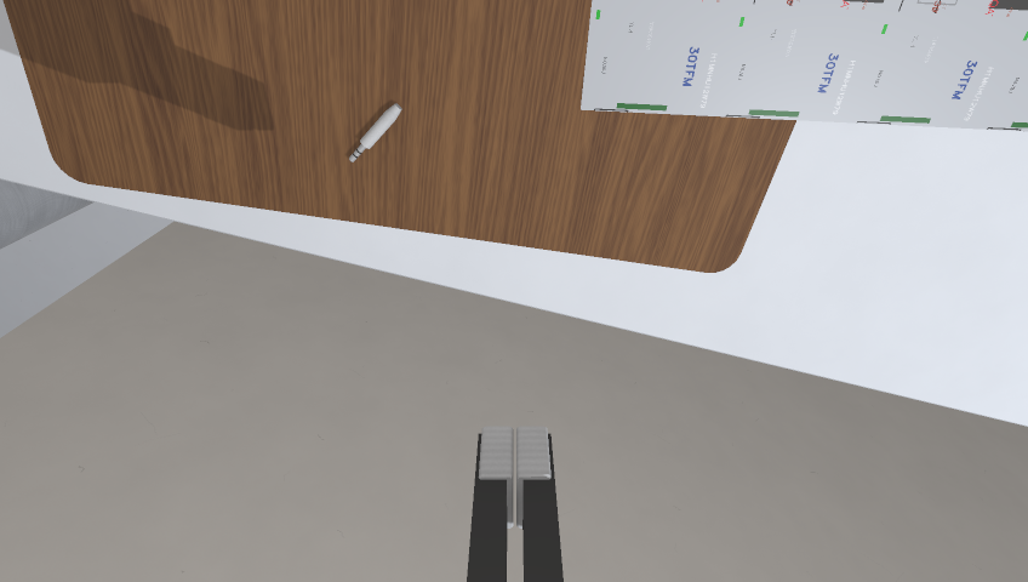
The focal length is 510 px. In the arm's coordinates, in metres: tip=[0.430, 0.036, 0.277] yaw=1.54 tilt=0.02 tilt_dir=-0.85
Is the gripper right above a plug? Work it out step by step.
Plug: at (377, 130)
Spot straight below the gripper: (518, 212)
Error right in the image ≈ -0.081 m
Error up in the image ≈ 0.053 m
Image right, in the arm's axes = (cos(yaw), sin(yaw)) = (cos(1.54), sin(1.54)) = (0.031, 1.000)
Image up, in the arm's axes = (-sin(yaw), cos(yaw)) = (-1.000, 0.031)
Move = error right × image right + error up × image up = -0.081 × (0.031, 1.000) + 0.053 × (-1.000, 0.031) = (-0.056, -0.079) m
Goal = tip + move = (0.430, 0.036) + (-0.056, -0.079) = (0.374, -0.043) m
Distance to move = √((-0.056)² + (-0.079)²) = 0.097 m
Lined up (within 0.02 m)? 0.097 ≥ 0.02, so no
